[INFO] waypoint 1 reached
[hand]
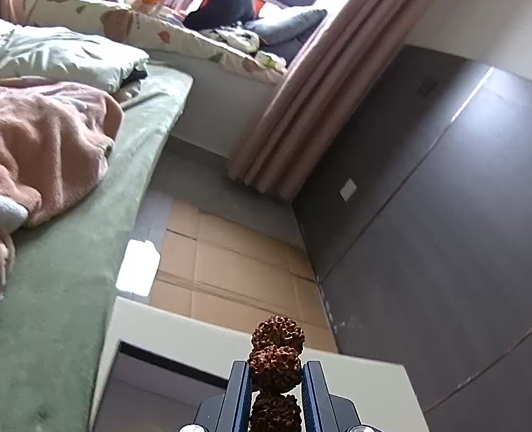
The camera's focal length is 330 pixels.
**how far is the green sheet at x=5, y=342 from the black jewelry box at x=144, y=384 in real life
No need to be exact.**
Roughly 132 millimeters.

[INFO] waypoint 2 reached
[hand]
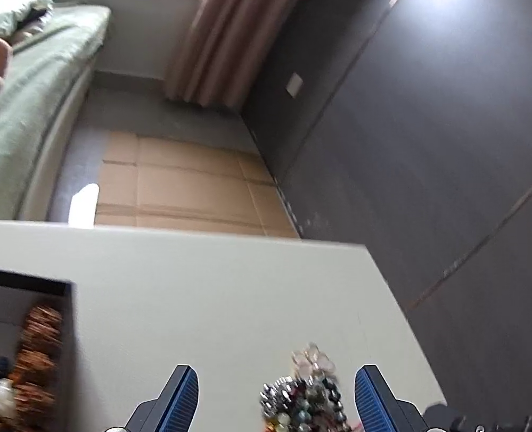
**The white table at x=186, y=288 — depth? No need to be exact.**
Roughly 255 millimeters.

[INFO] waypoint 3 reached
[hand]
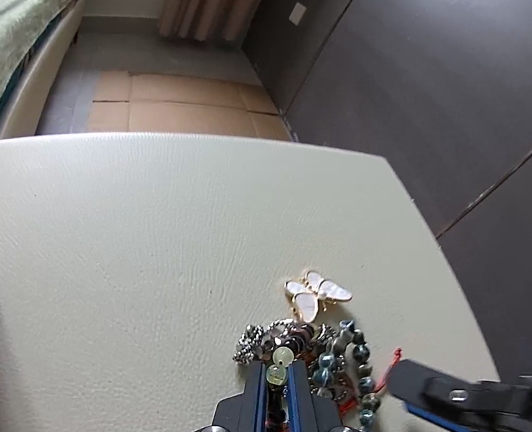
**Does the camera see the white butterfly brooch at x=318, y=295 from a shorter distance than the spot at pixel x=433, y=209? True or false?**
True.

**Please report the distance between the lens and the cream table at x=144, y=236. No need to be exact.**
Roughly 170 millimeters.

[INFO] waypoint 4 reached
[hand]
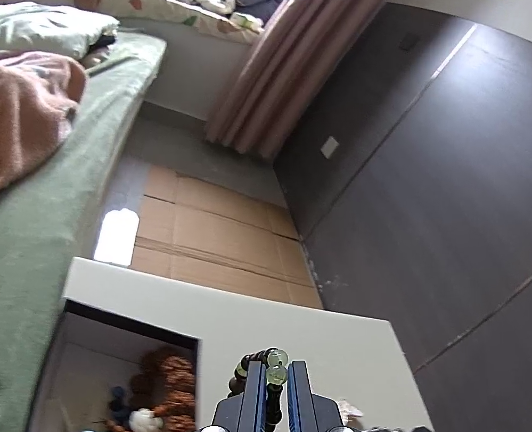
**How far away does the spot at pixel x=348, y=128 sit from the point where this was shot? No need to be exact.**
Roughly 1353 millimeters.

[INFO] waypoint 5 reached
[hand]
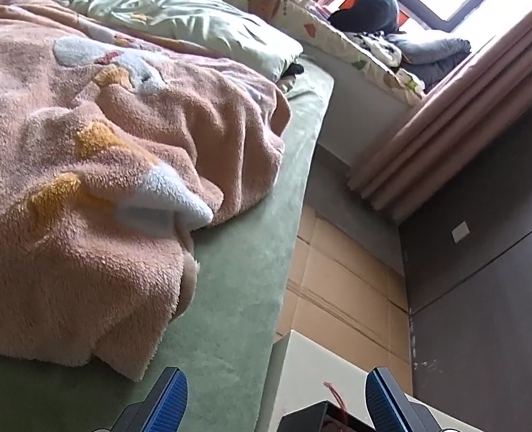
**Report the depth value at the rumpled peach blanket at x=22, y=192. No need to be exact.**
Roughly 148 millimeters.

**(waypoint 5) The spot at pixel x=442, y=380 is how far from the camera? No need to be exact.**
Roughly 891 millimeters.

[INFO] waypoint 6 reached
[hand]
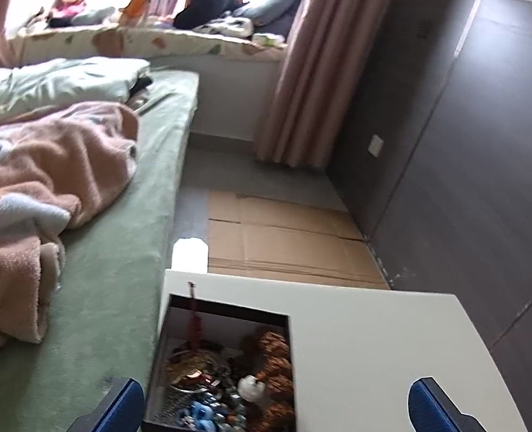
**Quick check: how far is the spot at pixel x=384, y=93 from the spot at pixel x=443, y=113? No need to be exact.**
Roughly 446 millimeters.

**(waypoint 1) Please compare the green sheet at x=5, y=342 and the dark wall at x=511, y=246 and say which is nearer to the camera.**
The green sheet.

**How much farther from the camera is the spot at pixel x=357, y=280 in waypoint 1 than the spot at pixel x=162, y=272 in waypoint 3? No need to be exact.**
1017 millimeters.

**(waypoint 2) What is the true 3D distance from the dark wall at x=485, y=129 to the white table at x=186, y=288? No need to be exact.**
Roughly 693 millimeters.

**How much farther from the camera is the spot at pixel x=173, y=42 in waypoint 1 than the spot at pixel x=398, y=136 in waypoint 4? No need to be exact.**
339 millimeters.

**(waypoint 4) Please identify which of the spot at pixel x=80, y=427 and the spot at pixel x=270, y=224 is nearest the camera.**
The spot at pixel x=80, y=427.

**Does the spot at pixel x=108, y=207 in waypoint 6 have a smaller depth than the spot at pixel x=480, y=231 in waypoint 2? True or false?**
True.

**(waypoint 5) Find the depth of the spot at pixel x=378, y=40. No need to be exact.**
Roughly 1562 millimeters.

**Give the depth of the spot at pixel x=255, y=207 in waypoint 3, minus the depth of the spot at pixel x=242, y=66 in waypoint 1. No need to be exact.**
-1322 millimeters.

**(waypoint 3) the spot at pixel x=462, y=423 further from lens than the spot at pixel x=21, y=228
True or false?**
False.

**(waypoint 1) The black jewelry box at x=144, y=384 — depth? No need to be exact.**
Roughly 231 millimeters.

